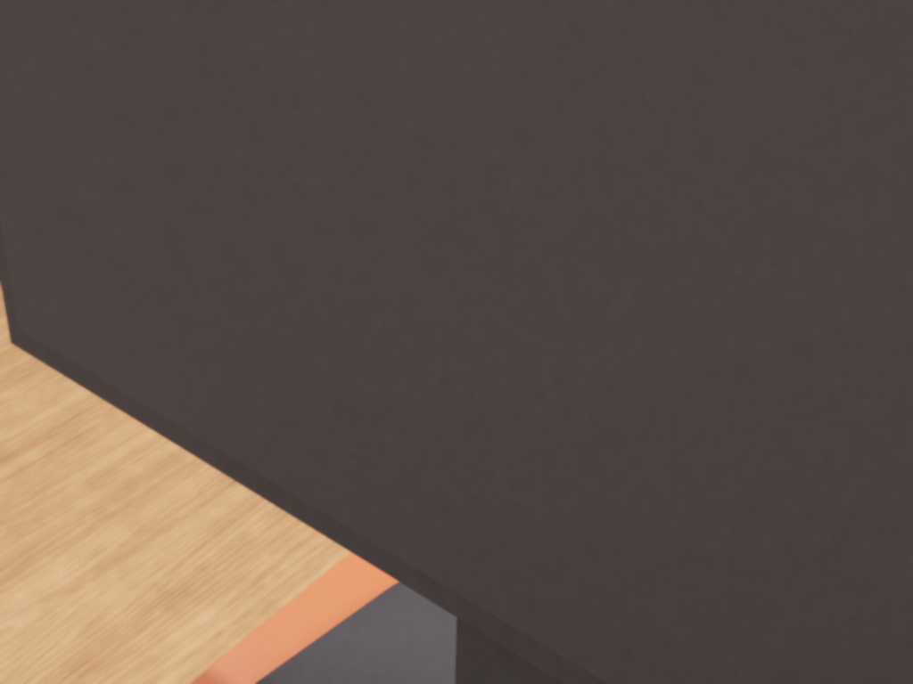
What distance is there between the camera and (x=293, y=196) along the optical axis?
43.1 centimetres

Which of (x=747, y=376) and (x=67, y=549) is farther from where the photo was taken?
(x=67, y=549)

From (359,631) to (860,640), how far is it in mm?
263

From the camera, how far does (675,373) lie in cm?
35.4

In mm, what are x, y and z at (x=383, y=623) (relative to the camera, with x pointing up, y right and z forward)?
(-116, -30, 569)

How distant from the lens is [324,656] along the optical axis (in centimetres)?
55.2

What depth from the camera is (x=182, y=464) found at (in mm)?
1806

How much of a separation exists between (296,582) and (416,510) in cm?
119.7

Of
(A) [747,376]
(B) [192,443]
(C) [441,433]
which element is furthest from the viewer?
(B) [192,443]

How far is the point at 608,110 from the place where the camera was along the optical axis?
0.336 metres

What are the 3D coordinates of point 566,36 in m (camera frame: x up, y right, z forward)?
(0.074, 0.027, 0.336)

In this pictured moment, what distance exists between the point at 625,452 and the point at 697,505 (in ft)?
0.080

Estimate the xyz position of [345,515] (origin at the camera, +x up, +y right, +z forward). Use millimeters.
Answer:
(-60, -38, 479)

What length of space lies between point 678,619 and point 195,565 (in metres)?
1.315

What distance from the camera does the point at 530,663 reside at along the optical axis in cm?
45.8

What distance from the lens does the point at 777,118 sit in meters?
0.306

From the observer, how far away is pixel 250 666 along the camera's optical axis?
22.12 inches

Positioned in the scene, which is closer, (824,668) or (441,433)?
(824,668)

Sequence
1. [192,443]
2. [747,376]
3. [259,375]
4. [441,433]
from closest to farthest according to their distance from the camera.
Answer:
1. [747,376]
2. [441,433]
3. [259,375]
4. [192,443]

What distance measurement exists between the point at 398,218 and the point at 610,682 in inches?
6.04

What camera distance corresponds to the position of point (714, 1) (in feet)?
1.001

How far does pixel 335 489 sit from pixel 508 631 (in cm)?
7.9

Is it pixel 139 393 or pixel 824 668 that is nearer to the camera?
pixel 824 668
